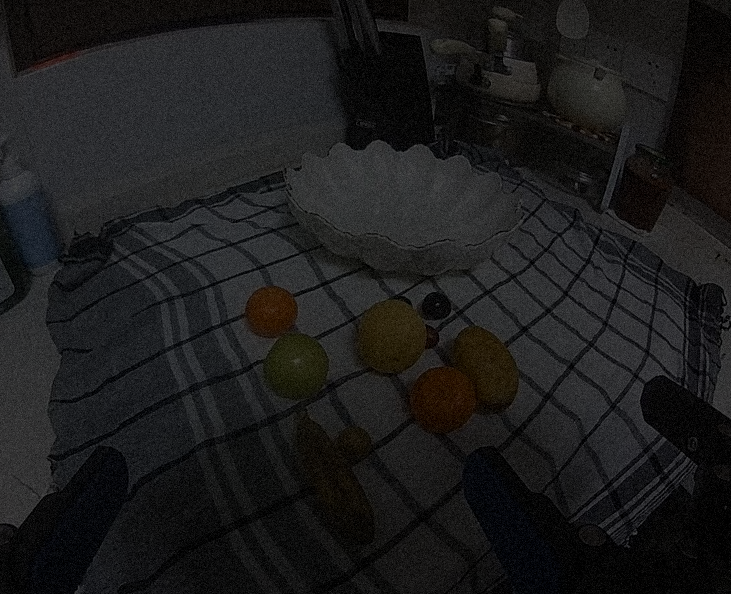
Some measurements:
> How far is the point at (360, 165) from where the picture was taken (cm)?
56.5
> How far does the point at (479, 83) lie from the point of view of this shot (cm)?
69.6
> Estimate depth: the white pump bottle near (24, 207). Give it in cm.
34.0
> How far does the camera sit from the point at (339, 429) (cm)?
28.6
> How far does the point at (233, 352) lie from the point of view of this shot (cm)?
33.4
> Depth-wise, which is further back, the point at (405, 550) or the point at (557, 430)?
point at (557, 430)
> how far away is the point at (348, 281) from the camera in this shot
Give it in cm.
42.4
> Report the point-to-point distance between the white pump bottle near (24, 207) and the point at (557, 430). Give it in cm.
58.4
